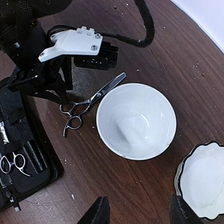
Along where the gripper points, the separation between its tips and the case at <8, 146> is 11.8 cm.
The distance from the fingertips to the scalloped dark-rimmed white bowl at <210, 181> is 24.5 cm.
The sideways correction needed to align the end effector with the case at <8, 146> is 22.3 cm to the left.
